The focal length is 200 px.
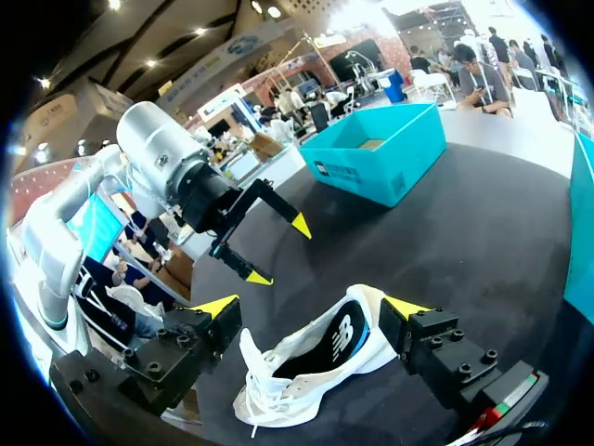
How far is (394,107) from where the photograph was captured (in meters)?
0.482

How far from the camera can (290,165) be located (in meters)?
1.366

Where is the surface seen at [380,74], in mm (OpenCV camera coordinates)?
(1624, -3585, 3300)

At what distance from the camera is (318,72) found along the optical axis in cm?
482.8

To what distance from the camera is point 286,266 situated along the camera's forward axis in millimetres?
455

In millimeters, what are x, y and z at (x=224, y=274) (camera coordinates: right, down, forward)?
(-283, 151, 585)

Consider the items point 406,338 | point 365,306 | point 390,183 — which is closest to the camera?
point 406,338

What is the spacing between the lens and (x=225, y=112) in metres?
4.890

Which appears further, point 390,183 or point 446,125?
point 446,125

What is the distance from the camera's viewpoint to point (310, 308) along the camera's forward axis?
33.6 cm

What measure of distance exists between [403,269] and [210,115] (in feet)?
21.727

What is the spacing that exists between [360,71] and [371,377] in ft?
22.263

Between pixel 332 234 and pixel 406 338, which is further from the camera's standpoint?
pixel 332 234

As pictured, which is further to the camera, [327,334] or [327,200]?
[327,200]

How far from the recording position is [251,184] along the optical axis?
0.243 meters

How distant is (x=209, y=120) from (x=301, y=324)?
6.530 meters

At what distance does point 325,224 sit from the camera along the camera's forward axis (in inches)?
19.30

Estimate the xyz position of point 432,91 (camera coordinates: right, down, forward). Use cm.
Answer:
(260.8, -291.5, 277.2)

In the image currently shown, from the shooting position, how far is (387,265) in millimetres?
315

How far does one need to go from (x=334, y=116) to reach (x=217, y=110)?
3.719m

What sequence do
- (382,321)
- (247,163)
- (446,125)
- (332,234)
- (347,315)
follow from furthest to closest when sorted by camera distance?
(247,163)
(446,125)
(332,234)
(347,315)
(382,321)

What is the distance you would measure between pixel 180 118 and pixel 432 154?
6.778 m

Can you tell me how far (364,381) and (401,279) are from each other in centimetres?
16.9
